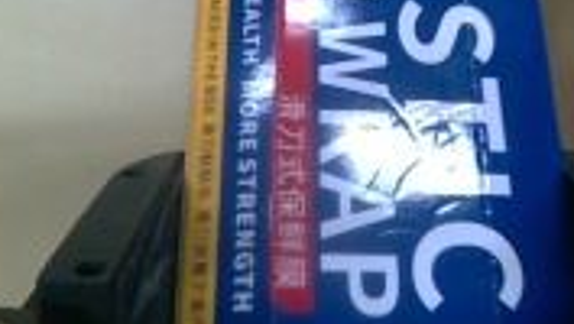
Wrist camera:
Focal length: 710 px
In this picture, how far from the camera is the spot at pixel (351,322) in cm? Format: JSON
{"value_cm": 8.5}
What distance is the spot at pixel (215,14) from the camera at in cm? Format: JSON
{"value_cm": 9.8}
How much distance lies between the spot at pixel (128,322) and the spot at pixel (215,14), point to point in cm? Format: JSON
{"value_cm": 4.5}
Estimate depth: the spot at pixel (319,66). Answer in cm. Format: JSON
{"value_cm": 9.6}
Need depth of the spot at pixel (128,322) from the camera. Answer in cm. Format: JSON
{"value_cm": 7.3}
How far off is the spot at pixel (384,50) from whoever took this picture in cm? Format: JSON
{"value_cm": 9.9}
